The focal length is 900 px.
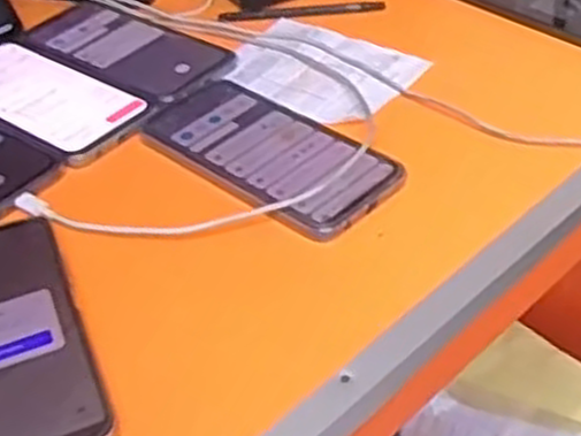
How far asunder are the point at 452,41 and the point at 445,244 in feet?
0.82

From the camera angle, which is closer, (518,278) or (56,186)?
(518,278)

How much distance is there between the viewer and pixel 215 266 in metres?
0.51

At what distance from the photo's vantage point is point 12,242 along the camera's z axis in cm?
51.8

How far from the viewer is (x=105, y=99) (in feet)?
2.07

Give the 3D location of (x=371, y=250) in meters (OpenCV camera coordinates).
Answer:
(0.045, 0.018, 0.511)

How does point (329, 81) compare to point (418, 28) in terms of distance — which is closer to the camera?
point (329, 81)

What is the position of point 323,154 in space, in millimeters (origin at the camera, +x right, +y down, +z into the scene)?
(21, -40, 560)

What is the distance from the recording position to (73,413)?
41.9 cm

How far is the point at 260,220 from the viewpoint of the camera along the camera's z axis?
51.9 centimetres

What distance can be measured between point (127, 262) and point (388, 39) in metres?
0.32

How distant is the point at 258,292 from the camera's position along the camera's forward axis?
504 millimetres

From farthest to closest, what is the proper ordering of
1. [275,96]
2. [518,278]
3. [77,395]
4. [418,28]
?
[418,28], [275,96], [518,278], [77,395]

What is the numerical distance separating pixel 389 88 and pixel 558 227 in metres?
0.17

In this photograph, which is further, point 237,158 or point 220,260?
point 237,158

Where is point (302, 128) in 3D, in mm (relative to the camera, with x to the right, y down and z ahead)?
(7, -58, 583)

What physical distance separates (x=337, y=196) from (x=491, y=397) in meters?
0.59

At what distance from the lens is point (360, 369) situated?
0.44 m

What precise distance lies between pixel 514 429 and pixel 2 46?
0.68 meters

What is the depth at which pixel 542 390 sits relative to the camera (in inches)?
41.63

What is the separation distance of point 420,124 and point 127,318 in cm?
22.3

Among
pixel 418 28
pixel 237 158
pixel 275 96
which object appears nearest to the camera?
pixel 237 158

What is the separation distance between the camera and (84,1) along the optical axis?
2.401ft
